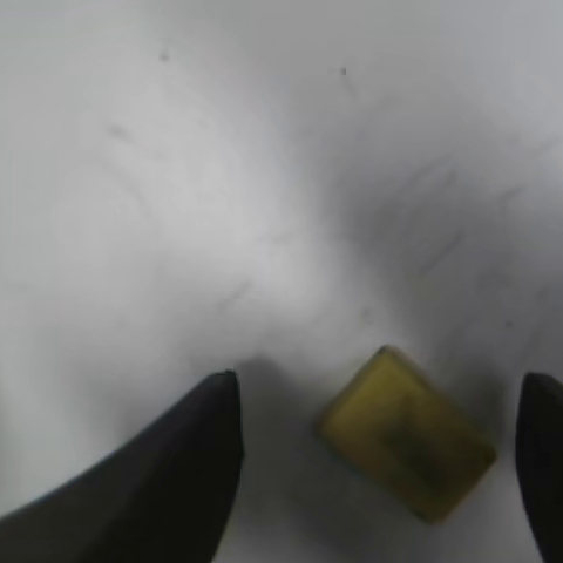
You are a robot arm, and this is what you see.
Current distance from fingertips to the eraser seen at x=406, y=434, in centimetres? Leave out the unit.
0.6

